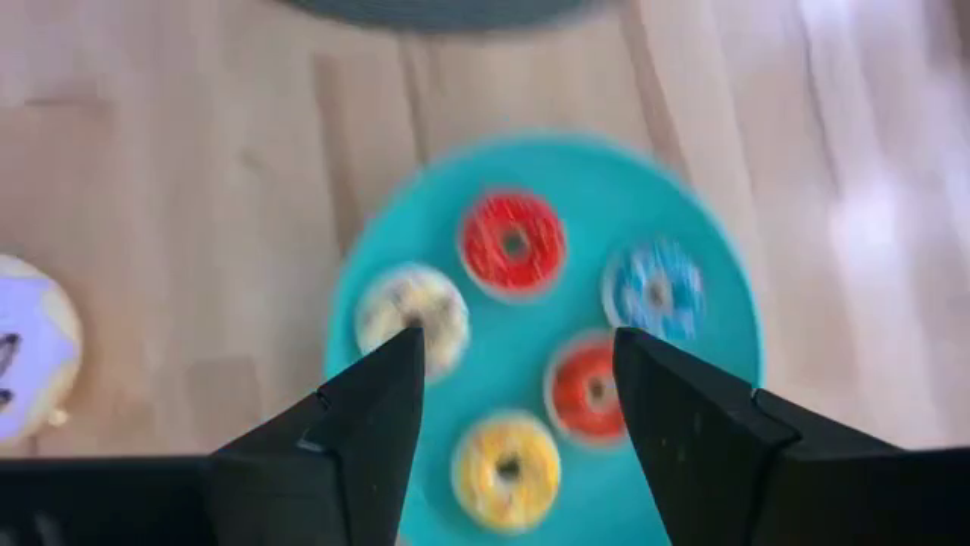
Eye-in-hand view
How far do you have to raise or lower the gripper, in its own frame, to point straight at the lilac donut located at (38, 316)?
1.0 in down.
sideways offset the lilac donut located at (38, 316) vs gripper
7.0 in to the left.
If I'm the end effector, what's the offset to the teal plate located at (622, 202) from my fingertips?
2.2 in to the right; 0.1 in up; 5.3 in forward.
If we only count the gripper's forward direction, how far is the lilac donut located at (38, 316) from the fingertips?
2.8 in.
